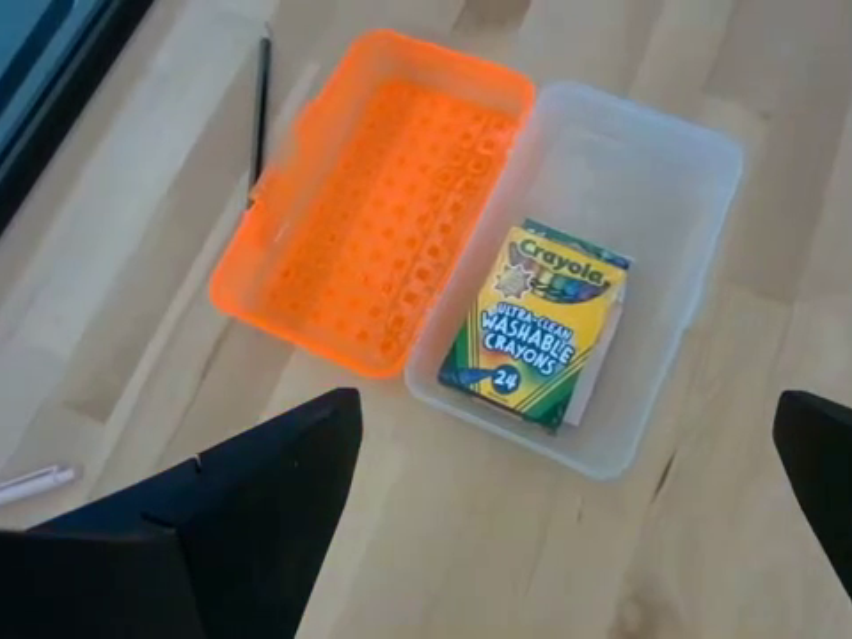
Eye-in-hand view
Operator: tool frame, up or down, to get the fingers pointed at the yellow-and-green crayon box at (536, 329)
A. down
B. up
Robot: A
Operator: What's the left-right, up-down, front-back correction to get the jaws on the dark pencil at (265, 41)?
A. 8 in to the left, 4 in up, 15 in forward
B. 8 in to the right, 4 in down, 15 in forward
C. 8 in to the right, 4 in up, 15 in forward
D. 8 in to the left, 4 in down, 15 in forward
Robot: A
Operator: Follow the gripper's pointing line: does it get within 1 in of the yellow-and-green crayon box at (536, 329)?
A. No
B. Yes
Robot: A
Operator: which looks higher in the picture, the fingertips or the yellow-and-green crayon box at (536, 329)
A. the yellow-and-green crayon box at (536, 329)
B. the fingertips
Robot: A
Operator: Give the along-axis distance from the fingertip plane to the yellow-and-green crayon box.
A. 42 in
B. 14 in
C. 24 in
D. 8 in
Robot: D
